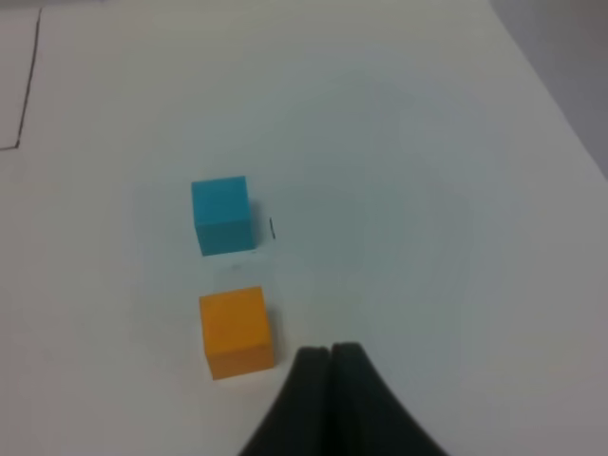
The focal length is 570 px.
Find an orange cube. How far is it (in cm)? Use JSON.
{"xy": [237, 339], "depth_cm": 34.7}
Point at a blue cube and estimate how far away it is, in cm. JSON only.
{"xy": [220, 199], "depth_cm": 41.1}
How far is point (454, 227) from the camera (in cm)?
44.7
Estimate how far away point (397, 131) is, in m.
0.512
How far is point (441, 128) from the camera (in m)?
0.513
